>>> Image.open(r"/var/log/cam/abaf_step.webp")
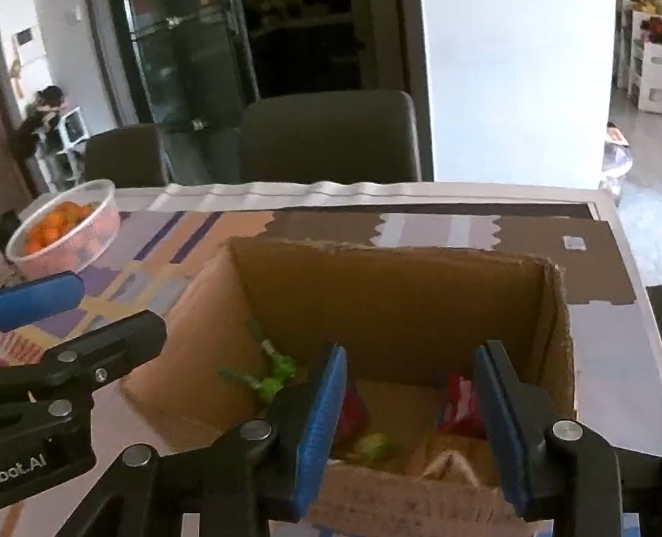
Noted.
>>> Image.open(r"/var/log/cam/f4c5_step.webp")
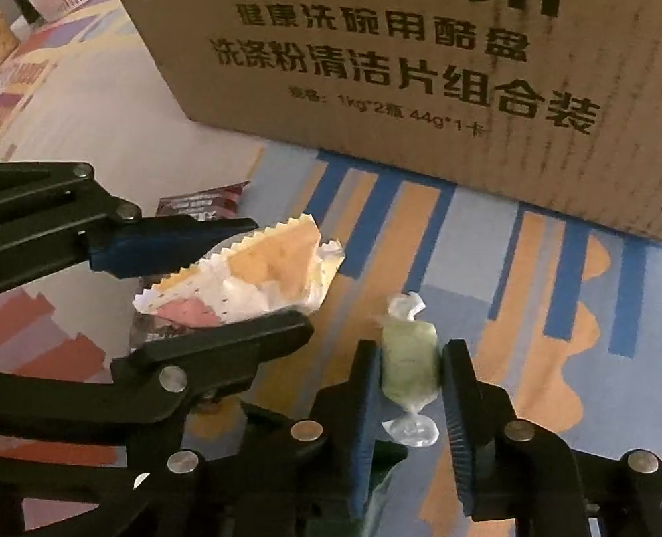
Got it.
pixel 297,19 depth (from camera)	0.106 m
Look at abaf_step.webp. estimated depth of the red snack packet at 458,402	0.269 m
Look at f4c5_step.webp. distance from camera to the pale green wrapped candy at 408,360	0.117 m
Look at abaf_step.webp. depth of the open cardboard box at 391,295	0.275 m
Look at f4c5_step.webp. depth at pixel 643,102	0.072 m
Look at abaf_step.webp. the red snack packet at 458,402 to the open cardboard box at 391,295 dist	0.090 m
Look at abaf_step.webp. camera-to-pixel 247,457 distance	0.075 m
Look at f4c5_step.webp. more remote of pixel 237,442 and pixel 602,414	pixel 237,442
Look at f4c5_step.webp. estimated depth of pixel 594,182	0.106 m
